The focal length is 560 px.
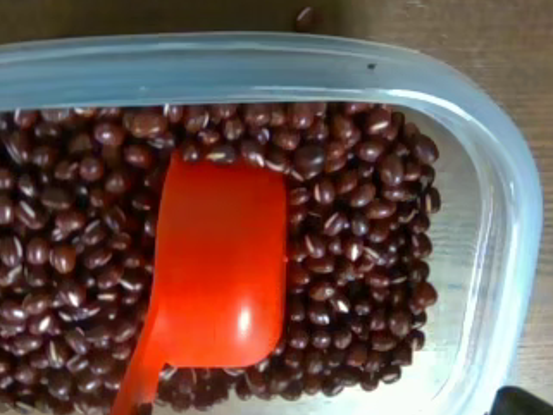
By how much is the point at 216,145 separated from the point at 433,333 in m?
0.14

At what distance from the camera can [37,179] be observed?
0.433 feet

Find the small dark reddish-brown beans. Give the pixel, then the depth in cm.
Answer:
(18, 276), 13.6 cm

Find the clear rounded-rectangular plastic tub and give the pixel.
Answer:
[517, 241]

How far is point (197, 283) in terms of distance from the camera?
127 mm

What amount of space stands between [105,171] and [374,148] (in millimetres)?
66

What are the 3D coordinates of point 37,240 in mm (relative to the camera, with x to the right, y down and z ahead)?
(-59, 8, 134)

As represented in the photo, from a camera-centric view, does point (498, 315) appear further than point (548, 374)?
No

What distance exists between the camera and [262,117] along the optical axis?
0.13 metres

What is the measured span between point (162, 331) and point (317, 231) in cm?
4.9

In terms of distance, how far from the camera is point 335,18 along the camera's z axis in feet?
0.57

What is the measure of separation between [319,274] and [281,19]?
0.08m

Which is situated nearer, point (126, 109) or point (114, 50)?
point (114, 50)

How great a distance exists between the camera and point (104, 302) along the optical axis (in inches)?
5.66

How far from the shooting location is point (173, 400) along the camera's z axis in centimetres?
15.9

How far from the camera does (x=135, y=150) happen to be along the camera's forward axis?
0.13 m

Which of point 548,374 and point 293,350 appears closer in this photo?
point 293,350

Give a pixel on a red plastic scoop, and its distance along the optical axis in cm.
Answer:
(226,276), 12.8 cm

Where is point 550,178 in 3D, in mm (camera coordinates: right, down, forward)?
(98, -11, 207)

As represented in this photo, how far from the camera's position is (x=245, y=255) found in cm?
12.9
